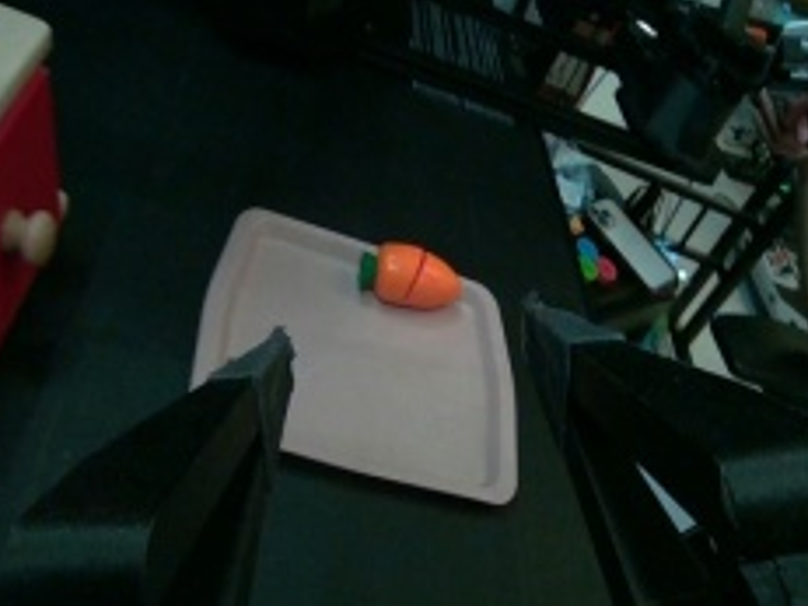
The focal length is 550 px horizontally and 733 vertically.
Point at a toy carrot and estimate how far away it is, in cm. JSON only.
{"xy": [407, 271], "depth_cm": 43.7}
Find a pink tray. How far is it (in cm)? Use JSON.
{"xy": [337, 404], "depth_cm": 38.4}
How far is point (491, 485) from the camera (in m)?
0.383
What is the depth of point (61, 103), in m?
0.452
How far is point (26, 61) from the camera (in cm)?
30.4
